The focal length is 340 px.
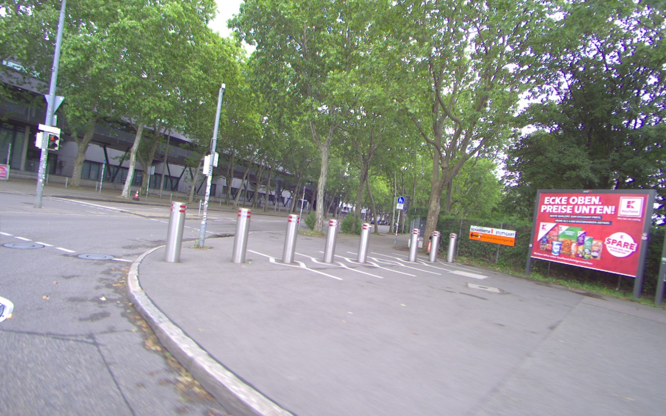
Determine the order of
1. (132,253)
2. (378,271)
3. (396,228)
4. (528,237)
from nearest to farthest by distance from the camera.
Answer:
(132,253)
(378,271)
(528,237)
(396,228)

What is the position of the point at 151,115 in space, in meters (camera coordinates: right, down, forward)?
(-13.62, -7.28, 25.50)

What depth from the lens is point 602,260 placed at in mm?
11826

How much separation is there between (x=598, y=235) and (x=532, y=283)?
2781 millimetres

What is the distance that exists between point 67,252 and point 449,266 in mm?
12458

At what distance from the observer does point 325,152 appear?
74.3 feet

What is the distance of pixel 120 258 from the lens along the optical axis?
7.62 m

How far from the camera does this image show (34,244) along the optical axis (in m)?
7.62

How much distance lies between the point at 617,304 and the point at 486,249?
814cm

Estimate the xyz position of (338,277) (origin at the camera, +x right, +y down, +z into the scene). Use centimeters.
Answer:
(8, 139, 825)

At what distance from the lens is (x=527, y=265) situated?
50.7ft

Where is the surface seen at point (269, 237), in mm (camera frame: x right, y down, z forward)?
(-3151, 924, 16498)

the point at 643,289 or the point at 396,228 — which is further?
the point at 396,228

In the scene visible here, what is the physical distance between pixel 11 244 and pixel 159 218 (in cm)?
1078

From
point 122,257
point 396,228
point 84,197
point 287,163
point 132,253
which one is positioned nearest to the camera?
point 122,257

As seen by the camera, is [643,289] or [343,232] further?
[343,232]

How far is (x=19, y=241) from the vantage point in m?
7.75

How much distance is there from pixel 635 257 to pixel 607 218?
1.46 metres

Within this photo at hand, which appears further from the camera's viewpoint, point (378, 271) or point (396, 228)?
point (396, 228)

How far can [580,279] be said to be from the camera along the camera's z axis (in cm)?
1358

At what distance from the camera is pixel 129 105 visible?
2502cm

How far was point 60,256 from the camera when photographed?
700 cm

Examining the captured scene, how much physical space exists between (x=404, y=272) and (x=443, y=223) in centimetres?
1309
